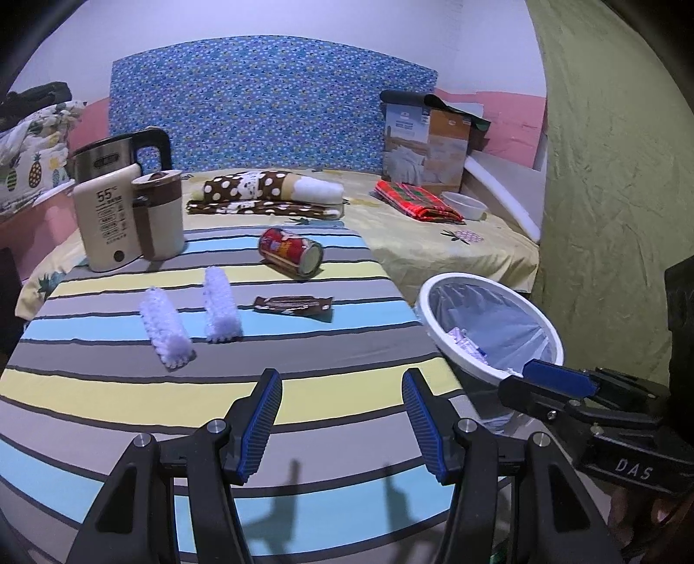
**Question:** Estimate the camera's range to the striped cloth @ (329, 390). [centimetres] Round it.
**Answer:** 22 centimetres, roughly.

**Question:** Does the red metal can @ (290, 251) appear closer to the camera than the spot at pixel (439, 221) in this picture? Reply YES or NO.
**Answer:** YES

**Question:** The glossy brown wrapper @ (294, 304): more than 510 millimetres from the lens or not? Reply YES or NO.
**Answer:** NO

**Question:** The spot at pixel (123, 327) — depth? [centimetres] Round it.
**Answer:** It's 23 centimetres away.

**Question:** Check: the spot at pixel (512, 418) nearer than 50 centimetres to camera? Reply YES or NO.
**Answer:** YES

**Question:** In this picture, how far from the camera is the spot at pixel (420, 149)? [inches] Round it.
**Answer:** That's 43 inches.

